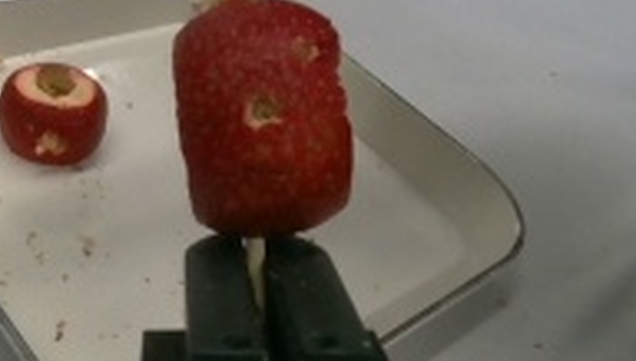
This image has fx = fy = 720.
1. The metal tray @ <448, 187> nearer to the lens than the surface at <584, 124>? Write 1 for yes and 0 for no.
1
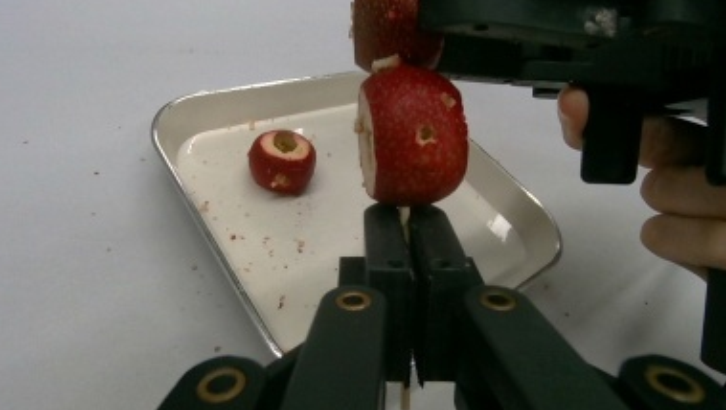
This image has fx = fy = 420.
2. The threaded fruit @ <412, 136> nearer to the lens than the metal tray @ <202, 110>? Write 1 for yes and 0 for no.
1
